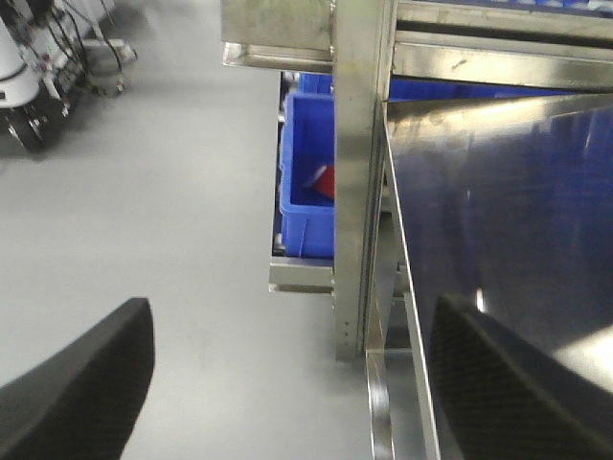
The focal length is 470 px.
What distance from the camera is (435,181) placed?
0.473 meters

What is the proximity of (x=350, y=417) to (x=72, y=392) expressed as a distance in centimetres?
109.6

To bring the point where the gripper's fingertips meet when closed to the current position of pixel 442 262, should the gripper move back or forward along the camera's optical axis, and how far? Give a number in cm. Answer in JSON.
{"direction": "forward", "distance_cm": 28.7}

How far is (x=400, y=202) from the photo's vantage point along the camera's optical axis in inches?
17.96

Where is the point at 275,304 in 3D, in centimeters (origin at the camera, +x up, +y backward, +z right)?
(-25.2, -126.7, -5.3)

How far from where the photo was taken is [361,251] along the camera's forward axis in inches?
29.07

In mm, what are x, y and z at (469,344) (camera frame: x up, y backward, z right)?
(-26, -93, 34)

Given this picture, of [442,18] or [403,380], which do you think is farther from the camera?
[403,380]

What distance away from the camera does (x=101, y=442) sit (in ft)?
0.253

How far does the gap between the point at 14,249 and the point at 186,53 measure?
1.167 meters

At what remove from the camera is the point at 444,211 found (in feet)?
1.464

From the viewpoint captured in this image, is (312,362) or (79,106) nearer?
(312,362)

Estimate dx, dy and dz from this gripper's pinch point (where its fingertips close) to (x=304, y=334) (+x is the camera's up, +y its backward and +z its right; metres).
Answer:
(-0.287, -1.084, 0.023)

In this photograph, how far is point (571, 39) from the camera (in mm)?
558

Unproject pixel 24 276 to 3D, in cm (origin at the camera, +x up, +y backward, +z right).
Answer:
(-18.9, -136.3, -77.2)

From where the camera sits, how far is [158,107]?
6.195 feet

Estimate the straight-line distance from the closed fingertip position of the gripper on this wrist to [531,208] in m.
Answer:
0.393

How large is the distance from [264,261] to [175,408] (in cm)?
44.8

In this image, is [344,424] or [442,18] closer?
[442,18]

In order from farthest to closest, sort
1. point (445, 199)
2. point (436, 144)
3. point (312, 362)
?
point (312, 362), point (436, 144), point (445, 199)

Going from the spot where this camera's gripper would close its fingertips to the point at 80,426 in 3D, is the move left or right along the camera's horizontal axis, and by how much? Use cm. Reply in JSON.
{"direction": "left", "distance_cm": 3.1}

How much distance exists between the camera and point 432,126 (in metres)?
0.530

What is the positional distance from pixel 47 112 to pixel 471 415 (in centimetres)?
195.7

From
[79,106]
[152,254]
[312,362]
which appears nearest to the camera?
[312,362]

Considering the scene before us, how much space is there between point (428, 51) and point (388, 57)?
4.5 cm

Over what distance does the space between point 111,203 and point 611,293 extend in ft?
4.718

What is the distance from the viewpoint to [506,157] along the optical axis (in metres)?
0.493
